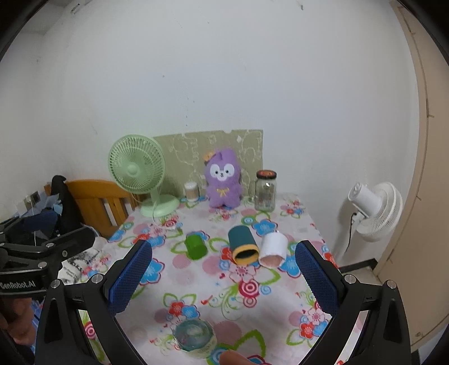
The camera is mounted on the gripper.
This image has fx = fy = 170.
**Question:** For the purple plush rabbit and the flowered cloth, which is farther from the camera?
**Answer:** the purple plush rabbit

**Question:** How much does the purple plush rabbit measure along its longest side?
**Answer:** 8.5 inches

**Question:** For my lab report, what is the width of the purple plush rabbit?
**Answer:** 4.9 inches

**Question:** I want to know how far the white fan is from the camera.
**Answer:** 21.3 inches

